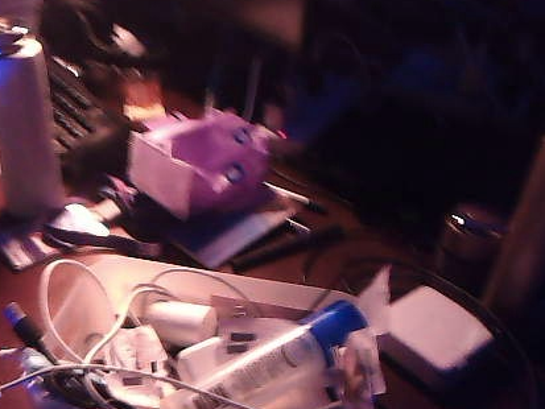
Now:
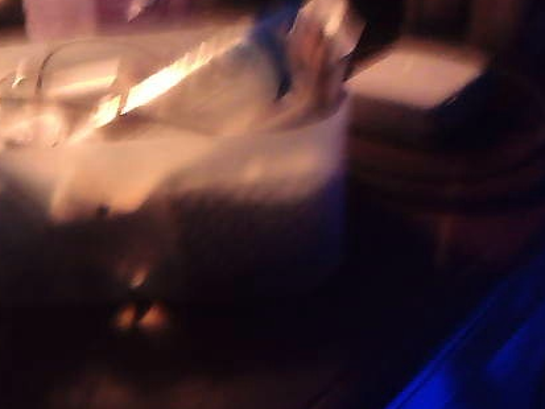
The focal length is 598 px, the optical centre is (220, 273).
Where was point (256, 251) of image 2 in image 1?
out of view
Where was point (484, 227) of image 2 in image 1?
out of view
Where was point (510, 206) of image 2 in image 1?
out of view
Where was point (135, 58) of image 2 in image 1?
[221, 291]
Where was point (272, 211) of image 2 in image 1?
out of view
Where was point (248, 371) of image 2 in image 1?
out of view
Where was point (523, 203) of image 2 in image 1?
out of view
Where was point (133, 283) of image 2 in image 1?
out of view
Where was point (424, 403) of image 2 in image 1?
out of view
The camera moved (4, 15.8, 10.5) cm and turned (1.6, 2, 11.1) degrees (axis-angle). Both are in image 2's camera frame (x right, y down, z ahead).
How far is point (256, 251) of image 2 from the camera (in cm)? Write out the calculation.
Match in image 1: out of view, so can't triangulate
Estimated depth ≈ 27.5 cm
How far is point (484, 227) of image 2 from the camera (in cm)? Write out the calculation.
Match in image 1: out of view, so can't triangulate
Estimated depth ≈ 31.6 cm
